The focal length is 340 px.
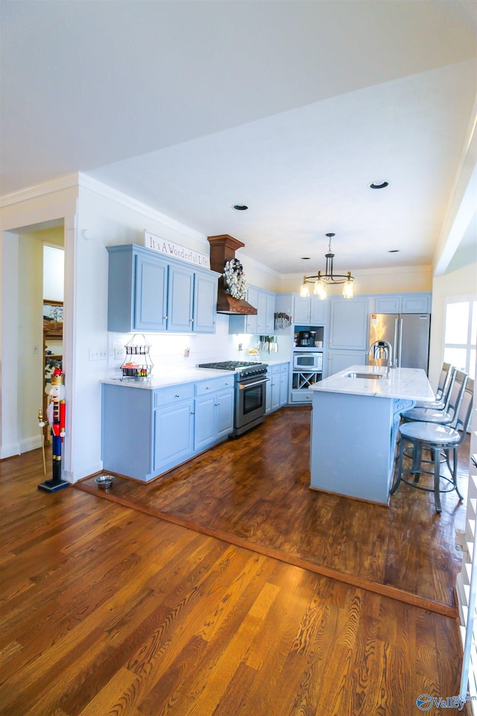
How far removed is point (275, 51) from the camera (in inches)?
61.6

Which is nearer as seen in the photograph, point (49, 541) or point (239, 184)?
point (49, 541)

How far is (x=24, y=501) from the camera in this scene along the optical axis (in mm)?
2734

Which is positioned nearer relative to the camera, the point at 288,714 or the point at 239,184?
the point at 288,714

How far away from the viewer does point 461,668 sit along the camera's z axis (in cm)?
141

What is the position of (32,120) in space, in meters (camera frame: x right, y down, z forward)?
(-1.33, -1.53, 2.21)

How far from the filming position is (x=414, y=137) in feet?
7.47

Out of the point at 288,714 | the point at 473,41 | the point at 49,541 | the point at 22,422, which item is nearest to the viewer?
the point at 288,714

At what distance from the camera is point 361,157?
8.39 ft

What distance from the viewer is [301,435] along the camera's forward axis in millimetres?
4789

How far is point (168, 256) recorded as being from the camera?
138 inches

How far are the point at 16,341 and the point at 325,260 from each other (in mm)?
4868

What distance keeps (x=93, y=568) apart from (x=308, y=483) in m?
1.95

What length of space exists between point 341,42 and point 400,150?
118 centimetres

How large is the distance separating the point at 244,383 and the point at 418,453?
7.17 feet

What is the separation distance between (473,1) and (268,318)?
5.07 m

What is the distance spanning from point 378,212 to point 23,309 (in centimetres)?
400

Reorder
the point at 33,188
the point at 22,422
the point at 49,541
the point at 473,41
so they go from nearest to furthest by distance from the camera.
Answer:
the point at 473,41, the point at 49,541, the point at 33,188, the point at 22,422

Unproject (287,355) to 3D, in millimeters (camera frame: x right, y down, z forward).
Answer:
(952, -51, 6664)

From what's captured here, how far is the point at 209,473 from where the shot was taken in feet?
11.1

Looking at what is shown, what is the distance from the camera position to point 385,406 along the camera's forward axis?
279 cm

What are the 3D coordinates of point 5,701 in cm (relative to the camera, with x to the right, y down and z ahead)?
(-87, 128, 127)

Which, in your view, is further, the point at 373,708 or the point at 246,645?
the point at 246,645
